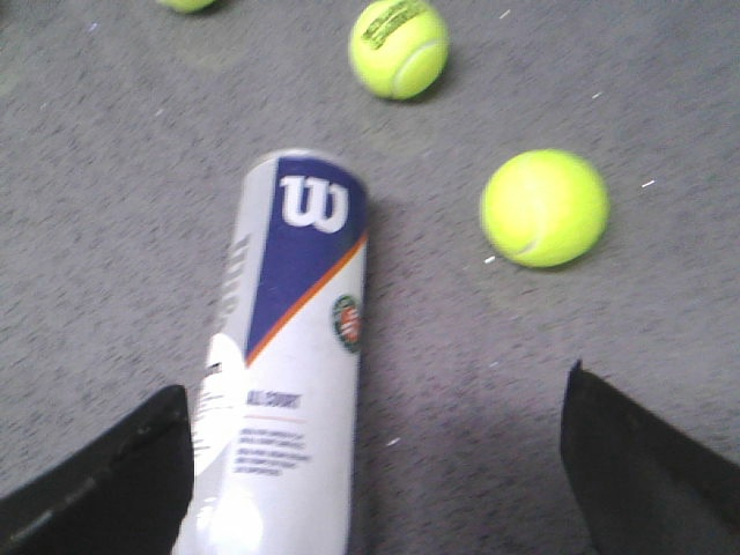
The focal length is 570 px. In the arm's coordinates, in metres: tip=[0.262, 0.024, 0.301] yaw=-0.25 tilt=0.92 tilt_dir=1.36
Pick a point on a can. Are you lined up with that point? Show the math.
Can: at (273, 427)
Where the gripper would land, going straight down: (402, 538)
Gap right in the image ≈ -0.050 m
Gap up in the image ≈ 0.034 m
Image right, in the arm's axes = (cos(yaw), sin(yaw)) = (cos(-0.25), sin(-0.25)) = (0.969, -0.247)
Image up, in the arm's axes = (-sin(yaw), cos(yaw)) = (0.247, 0.969)
Move = gap right × image right + gap up × image up = -0.050 × (0.969, -0.247) + 0.034 × (0.247, 0.969) = (-0.040, 0.045) m
Target = tip + move = (0.262, 0.024) + (-0.040, 0.045) = (0.222, 0.069) m
Distance to move = √((-0.040)² + 0.045²) = 0.060 m
Lined up (within 0.02 m)? 0.060 ≥ 0.02, so no
